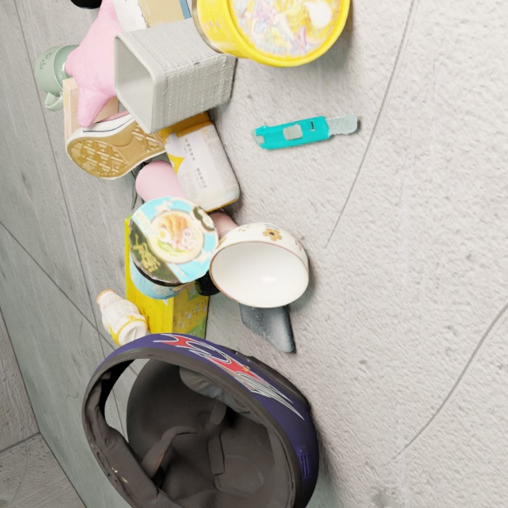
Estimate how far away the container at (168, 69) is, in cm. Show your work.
Endpoints: (114, 75), (234, 75)
True size ≈ 13.7 cm
Size in the image = 234 − 114 = 120 px
Focal length ≈ 760 px
Distance from the camera = focal length × true size / size in the image = 760 × 13.7 / 120 = 86.8 cm
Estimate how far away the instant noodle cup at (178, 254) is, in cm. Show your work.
Endpoints: (170, 196), (170, 298)
True size ≈ 12.7 cm
Size in the image = 298 − 196 = 102 px
Distance from the camera = focal length × true size / size in the image = 760 × 12.7 / 102 = 94.6 cm
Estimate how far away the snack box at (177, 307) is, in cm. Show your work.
Endpoints: (129, 216), (204, 337)
True size ≈ 22.8 cm
Size in the image = √((204 − 129)² + (337 − 216)²) = 142 px
Distance from the camera = focal length × true size / size in the image = 760 × 22.8 / 142 = 122.0 cm
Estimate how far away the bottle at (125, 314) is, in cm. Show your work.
Endpoints: (103, 290), (135, 339)
True size ≈ 9.8 cm
Size in the image = √((135 − 103)² + (339 − 290)²) = 59 px
Distance from the camera = focal length × true size / size in the image = 760 × 9.8 / 59 = 126.2 cm
